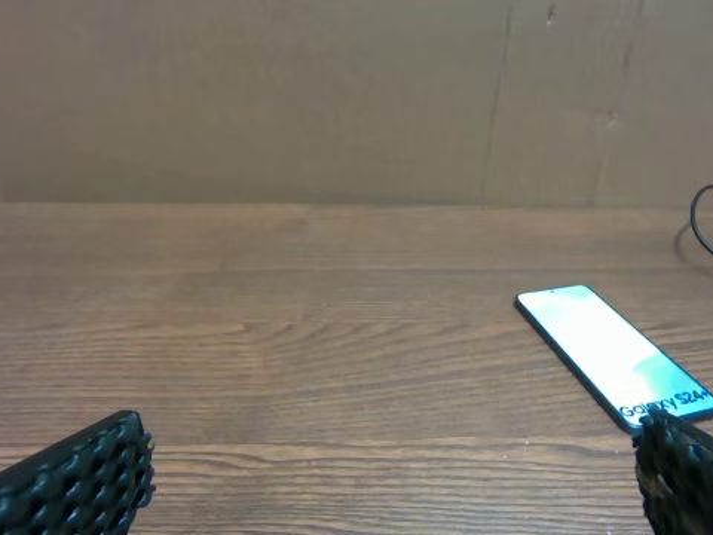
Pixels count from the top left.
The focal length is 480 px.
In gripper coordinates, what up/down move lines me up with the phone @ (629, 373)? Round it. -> 6 in down.
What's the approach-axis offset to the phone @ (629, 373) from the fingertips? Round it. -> 8 in.
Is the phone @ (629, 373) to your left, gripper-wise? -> No.
